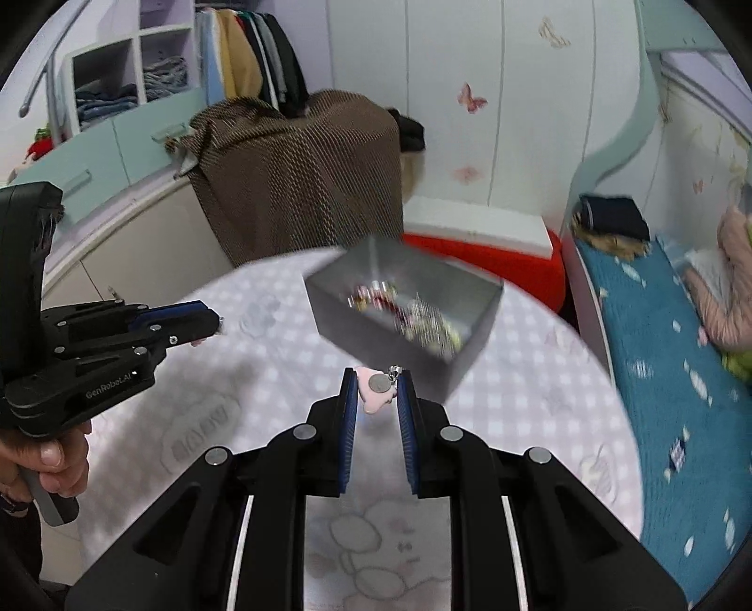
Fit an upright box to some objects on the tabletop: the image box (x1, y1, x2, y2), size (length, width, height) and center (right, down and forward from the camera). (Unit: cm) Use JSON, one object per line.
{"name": "gray box", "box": [305, 236, 503, 403], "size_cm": [15.2, 10.4, 6.7], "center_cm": [2.2, 0.5, 25.0]}

